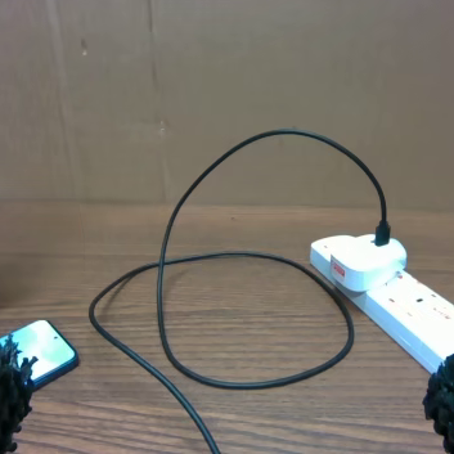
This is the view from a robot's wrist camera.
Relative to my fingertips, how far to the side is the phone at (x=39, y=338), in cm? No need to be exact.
From here, 18 centimetres to the left.
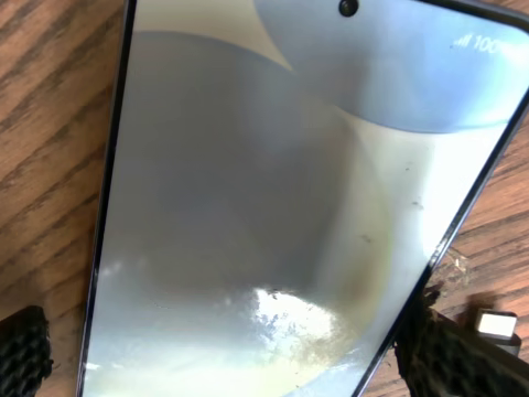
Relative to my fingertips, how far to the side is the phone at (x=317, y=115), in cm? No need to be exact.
From here, 2 centimetres to the right.
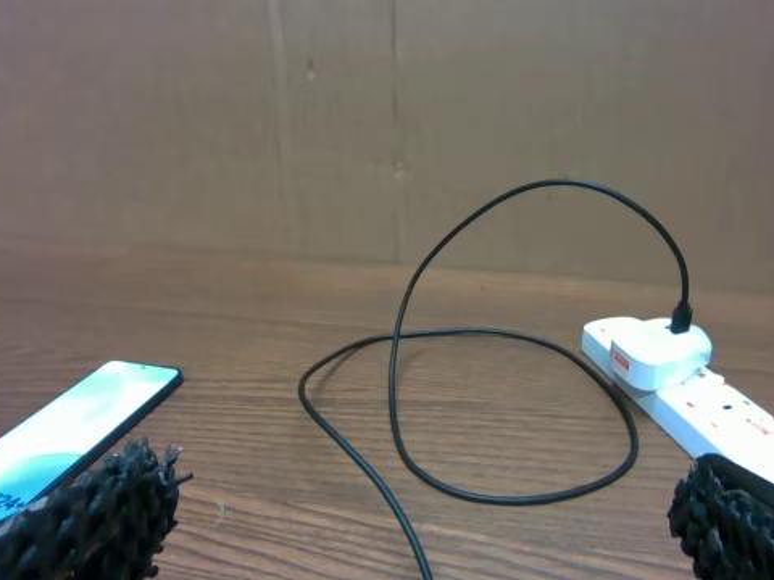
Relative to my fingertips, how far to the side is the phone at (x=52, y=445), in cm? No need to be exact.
From here, 26 centimetres to the left.
